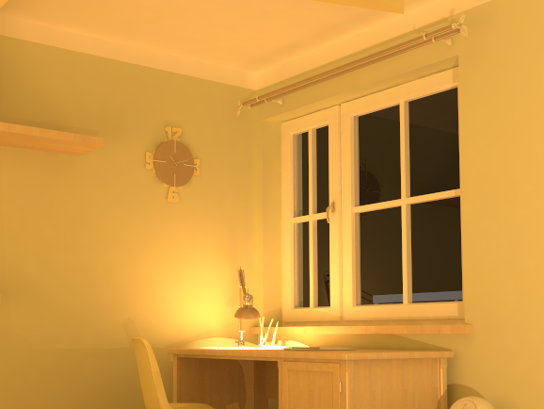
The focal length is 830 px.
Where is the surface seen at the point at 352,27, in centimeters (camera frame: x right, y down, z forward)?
(42, -92, 449)

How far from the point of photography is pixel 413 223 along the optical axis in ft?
14.2

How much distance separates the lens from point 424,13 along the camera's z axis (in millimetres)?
4209

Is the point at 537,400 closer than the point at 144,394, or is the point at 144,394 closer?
the point at 537,400

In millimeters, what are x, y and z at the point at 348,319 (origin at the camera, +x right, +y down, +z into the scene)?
(422, 630, 4586)

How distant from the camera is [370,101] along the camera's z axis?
462 centimetres

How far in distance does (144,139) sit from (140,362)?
53.1 inches

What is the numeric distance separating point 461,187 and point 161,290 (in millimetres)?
1738

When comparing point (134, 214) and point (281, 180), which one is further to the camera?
point (281, 180)

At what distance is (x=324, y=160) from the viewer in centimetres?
491

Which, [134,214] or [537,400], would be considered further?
[134,214]

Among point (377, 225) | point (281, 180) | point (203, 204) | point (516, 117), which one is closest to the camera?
point (516, 117)

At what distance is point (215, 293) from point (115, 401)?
88 cm

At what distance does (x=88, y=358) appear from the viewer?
4.29 metres

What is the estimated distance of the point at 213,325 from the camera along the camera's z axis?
4.80 meters

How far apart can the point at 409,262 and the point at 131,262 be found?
4.89 feet

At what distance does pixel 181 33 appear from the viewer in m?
4.53

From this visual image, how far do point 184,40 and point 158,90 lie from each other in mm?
327

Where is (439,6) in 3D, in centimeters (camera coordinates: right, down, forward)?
(80, -95, 414)

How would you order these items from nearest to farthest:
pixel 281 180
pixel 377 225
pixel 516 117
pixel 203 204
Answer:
pixel 516 117 → pixel 377 225 → pixel 203 204 → pixel 281 180

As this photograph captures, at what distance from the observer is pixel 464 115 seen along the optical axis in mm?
3951

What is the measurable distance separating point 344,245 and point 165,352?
3.83 ft

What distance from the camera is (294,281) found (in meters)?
5.02
